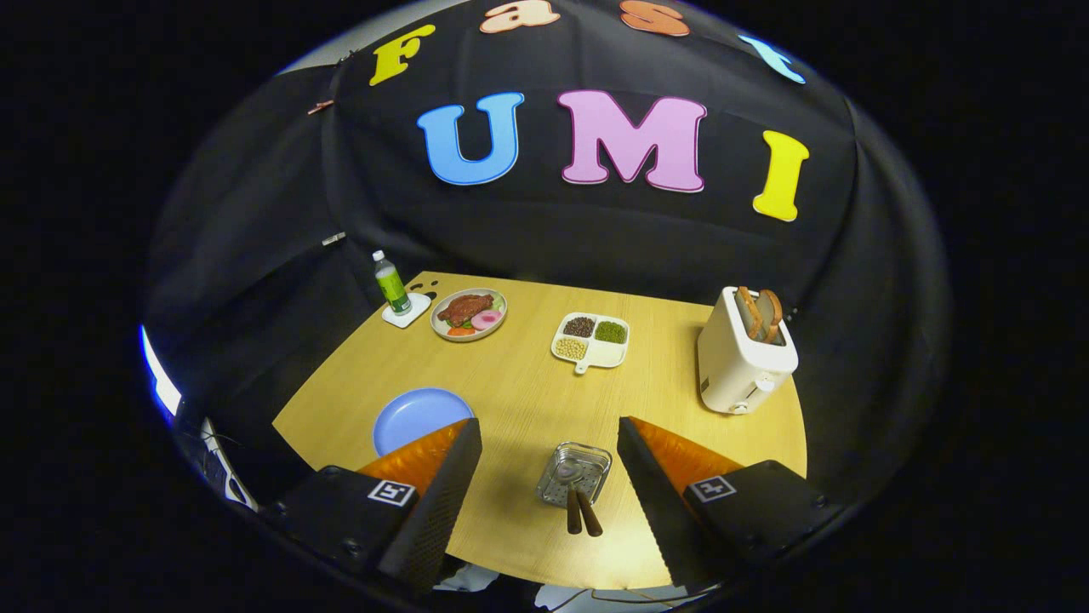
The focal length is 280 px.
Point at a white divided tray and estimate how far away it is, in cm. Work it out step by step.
Location: (593, 340)
Edges: (553, 337), (626, 351)
Size in pixels = sqrt((626 - 553)^2 + (351 - 337)^2) = 74 px
Real size ≈ 16.4 cm
Depth = focal length * real size / size in pixels = 280 * 16.4 / 74 = 62.1 cm
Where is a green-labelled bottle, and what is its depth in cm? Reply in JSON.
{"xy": [392, 284], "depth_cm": 67.4}
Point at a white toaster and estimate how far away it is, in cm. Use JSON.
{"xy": [744, 360], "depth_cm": 32.8}
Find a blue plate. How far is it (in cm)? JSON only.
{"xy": [414, 415], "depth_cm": 45.1}
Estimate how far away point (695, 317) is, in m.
0.649
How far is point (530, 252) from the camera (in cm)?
81.4
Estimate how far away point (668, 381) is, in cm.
48.9
